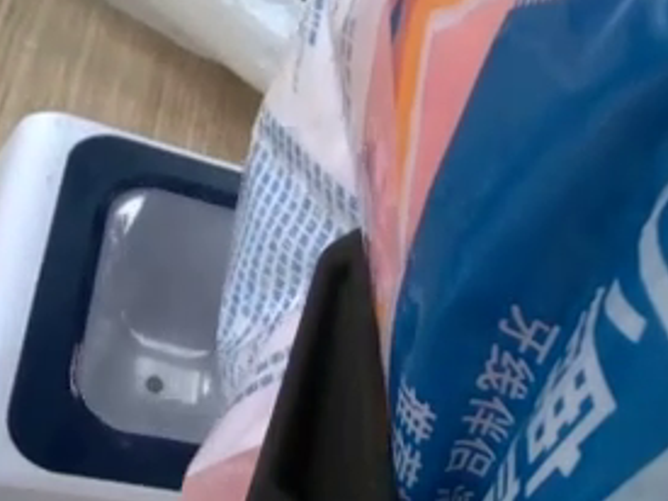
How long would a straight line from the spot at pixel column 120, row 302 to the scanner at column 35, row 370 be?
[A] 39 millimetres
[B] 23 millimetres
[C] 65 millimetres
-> B
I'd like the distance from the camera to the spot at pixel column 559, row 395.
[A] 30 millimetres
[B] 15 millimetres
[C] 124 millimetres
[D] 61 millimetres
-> D
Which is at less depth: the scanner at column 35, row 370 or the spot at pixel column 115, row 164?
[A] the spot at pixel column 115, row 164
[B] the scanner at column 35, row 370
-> B
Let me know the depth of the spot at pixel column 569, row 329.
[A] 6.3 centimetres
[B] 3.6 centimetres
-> A
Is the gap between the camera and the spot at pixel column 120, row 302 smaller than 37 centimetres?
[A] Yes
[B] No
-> A
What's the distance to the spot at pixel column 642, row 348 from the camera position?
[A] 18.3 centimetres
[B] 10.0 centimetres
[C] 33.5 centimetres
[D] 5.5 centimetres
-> D
